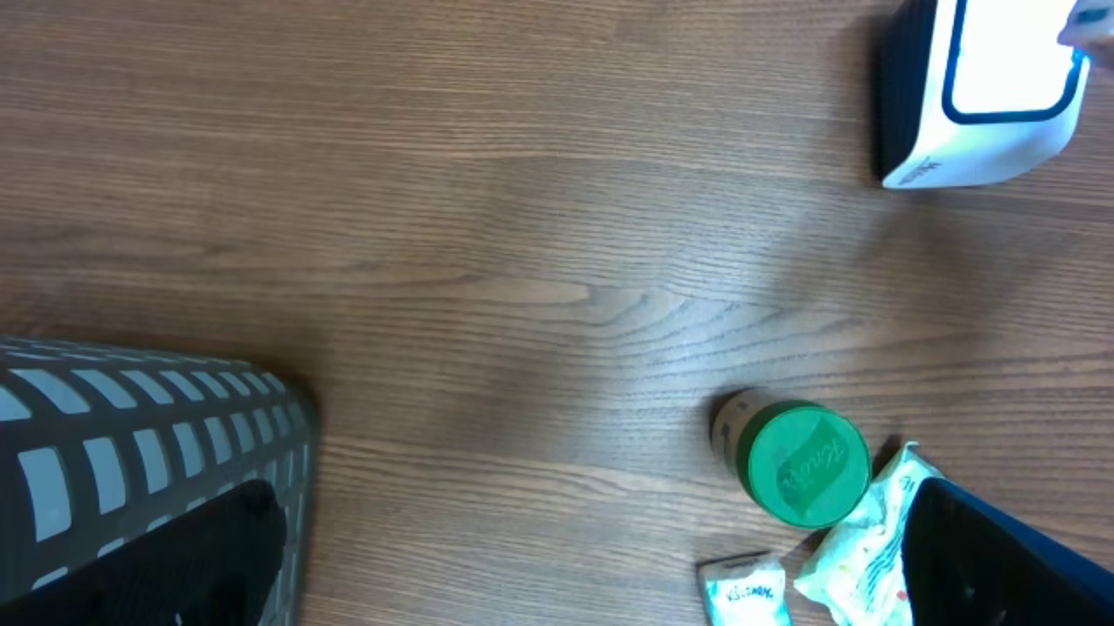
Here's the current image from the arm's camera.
What is the depth value of the packet at x=744, y=579?
A) 2413 mm B) 1271 mm C) 669 mm D) 352 mm
Answer: D
Before I do anything, I need to know how wide the jar lid is.
A) 63 mm B) 95 mm
Answer: A
Distance of the jar lid from the lens?
A) 297 mm B) 161 mm C) 546 mm
Answer: A
Let me know the depth of the grey basket.
A) 201 mm B) 410 mm
Answer: A
